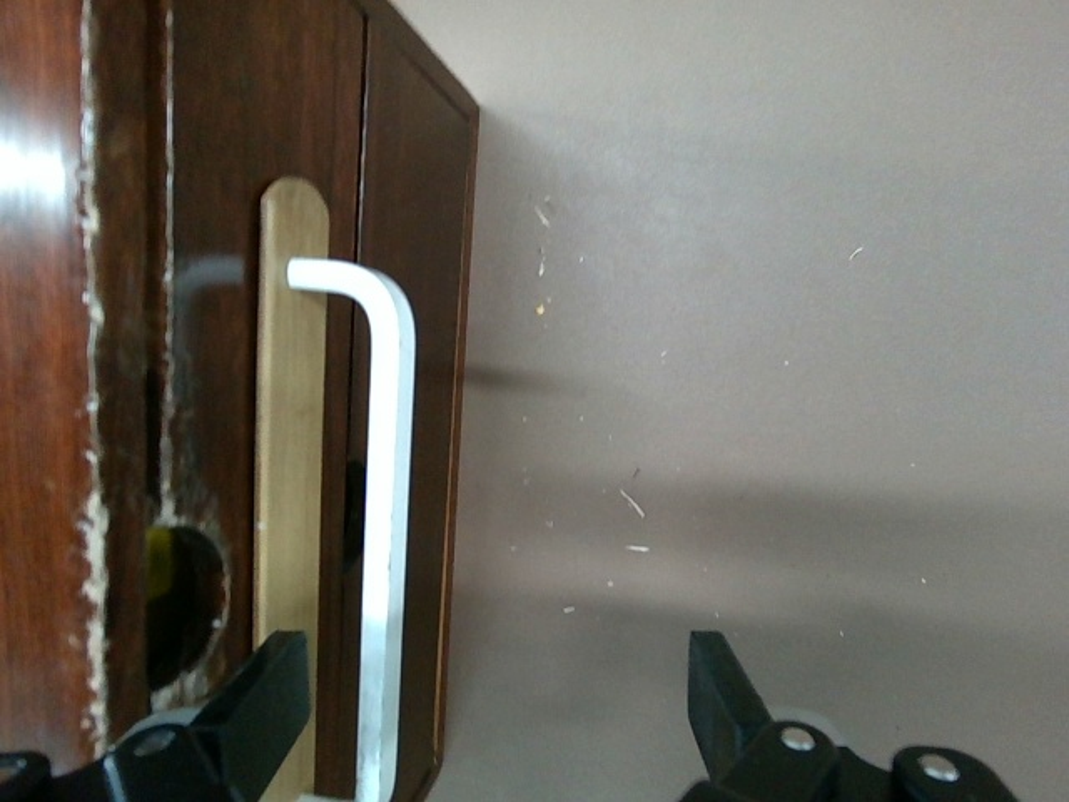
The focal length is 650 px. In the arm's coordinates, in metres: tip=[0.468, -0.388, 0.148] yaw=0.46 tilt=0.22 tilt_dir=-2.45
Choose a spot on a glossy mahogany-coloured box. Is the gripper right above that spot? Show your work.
Glossy mahogany-coloured box: pixel (49, 335)
Spot straight below the gripper: (586, 492)
Error right in the image ~ -0.069 m
Error up in the image ~ 0.083 m
Image right, in the arm's axes = (cos(yaw), sin(yaw)) = (cos(0.46), sin(0.46)) = (0.896, 0.444)
Image up, in the arm's axes = (-sin(yaw), cos(yaw)) = (-0.444, 0.896)
Move = error right * image right + error up * image up = -0.069 * (0.896, 0.444) + 0.083 * (-0.444, 0.896) = (-0.099, 0.044) m
Target = tip + move = (0.468, -0.388) + (-0.099, 0.044) = (0.369, -0.344) m
Length of the move = sqrt((-0.099)**2 + 0.044**2) = 0.108 m
Lined up (within 0.02 m)? 0.108 >= 0.02, so no
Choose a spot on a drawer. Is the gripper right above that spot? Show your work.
Drawer: pixel (410, 335)
Spot straight below the gripper: (586, 492)
Error right in the image ~ -0.024 m
Error up in the image ~ 0.081 m
Image right, in the arm's axes = (cos(yaw), sin(yaw)) = (cos(0.46), sin(0.46)) = (0.896, 0.444)
Image up, in the arm's axes = (-sin(yaw), cos(yaw)) = (-0.444, 0.896)
Move = error right * image right + error up * image up = -0.024 * (0.896, 0.444) + 0.081 * (-0.444, 0.896) = (-0.057, 0.062) m
Target = tip + move = (0.468, -0.388) + (-0.057, 0.062) = (0.411, -0.326) m
Length of the move = sqrt((-0.057)**2 + 0.062**2) = 0.084 m
Lined up (within 0.02 m)? 0.084 >= 0.02, so no
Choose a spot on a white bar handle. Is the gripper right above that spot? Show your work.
White bar handle: pixel (385, 552)
Spot straight below the gripper: (586, 492)
Error right in the image ~ -0.029 m
Error up in the image ~ 0.025 m, ignoring height (the point only appears below the landing spot because of the viewpoint)
Image right, in the arm's axes = (cos(yaw), sin(yaw)) = (cos(0.46), sin(0.46)) = (0.896, 0.444)
Image up, in the arm's axes = (-sin(yaw), cos(yaw)) = (-0.444, 0.896)
Move = error right * image right + error up * image up = -0.029 * (0.896, 0.444) + 0.025 * (-0.444, 0.896) = (-0.037, 0.010) m
Target = tip + move = (0.468, -0.388) + (-0.037, 0.010) = (0.431, -0.378) m
Length of the move = sqrt((-0.037)**2 + 0.010**2) = 0.038 m
Lined up (within 0.02 m)? 0.038 >= 0.02, so no
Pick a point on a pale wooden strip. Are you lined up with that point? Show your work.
Pale wooden strip: pixel (289, 435)
Spot straight below the gripper: (586, 492)
Error right in the image ~ -0.055 m
Error up in the image ~ 0.055 m
Image right, in the arm's axes = (cos(yaw), sin(yaw)) = (cos(0.46), sin(0.46)) = (0.896, 0.444)
Image up, in the arm's axes = (-sin(yaw), cos(yaw)) = (-0.444, 0.896)
Move = error right * image right + error up * image up = -0.055 * (0.896, 0.444) + 0.055 * (-0.444, 0.896) = (-0.074, 0.025) m
Target = tip + move = (0.468, -0.388) + (-0.074, 0.025) = (0.394, -0.363) m
Length of the move = sqrt((-0.074)**2 + 0.025**2) = 0.078 m
Lined up (within 0.02 m)? 0.078 >= 0.02, so no
